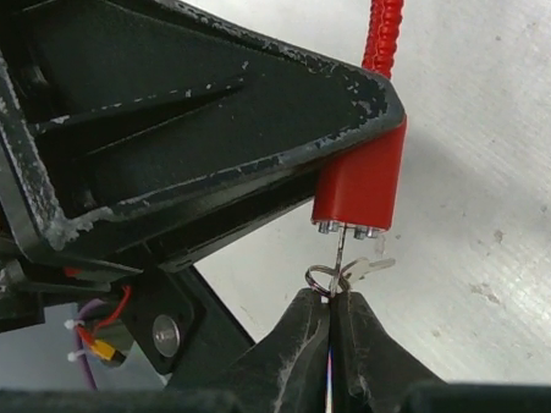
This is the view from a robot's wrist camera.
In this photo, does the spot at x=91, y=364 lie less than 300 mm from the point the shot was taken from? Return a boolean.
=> False
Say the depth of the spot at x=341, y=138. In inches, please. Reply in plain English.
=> The camera is separated from the spot at x=341, y=138 by 4.8 in.
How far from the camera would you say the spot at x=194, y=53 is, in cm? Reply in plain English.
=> The spot at x=194, y=53 appears at a camera distance of 12.9 cm.
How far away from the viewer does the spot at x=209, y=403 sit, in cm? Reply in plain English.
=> In this image, the depth of the spot at x=209, y=403 is roughly 3.8 cm.
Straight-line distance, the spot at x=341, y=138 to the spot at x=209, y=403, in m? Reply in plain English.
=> The segment joining the spot at x=341, y=138 and the spot at x=209, y=403 has a length of 0.092 m.
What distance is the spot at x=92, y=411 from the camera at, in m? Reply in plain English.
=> In this image, the depth of the spot at x=92, y=411 is roughly 0.034 m.
